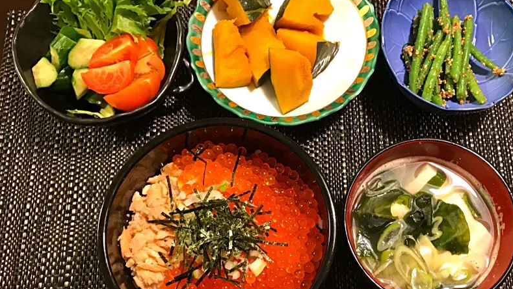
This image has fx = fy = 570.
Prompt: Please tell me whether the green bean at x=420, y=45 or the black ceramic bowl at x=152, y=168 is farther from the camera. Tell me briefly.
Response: The more distant is the green bean.

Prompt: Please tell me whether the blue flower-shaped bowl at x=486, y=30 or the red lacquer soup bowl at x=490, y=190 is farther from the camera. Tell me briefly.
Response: The more distant is the blue flower-shaped bowl.

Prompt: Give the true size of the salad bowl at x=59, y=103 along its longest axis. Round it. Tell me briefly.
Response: 13 centimetres end to end.

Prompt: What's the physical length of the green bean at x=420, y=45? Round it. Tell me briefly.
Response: 7 centimetres or so.

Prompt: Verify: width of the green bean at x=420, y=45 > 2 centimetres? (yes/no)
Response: no

